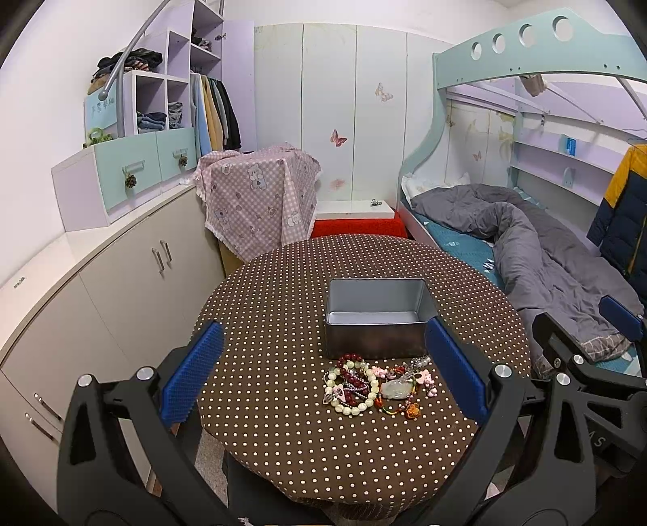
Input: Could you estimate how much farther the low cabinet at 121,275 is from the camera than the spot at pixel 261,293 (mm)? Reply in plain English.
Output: Around 150 mm, I think.
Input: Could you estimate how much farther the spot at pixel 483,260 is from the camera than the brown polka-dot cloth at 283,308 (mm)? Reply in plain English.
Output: Around 635 mm, I think.
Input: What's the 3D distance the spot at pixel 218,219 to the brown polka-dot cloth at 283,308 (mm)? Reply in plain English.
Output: approx 999 mm
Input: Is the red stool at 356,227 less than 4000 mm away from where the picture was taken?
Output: Yes.
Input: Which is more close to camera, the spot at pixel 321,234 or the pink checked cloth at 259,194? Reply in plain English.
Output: It looks like the pink checked cloth at 259,194 is nearer.
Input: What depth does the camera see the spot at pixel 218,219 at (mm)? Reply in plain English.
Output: Close to 1231 mm.
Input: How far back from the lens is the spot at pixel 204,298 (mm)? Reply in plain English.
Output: Close to 1171 mm.
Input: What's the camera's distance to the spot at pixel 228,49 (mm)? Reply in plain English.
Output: It's 1271 mm away.
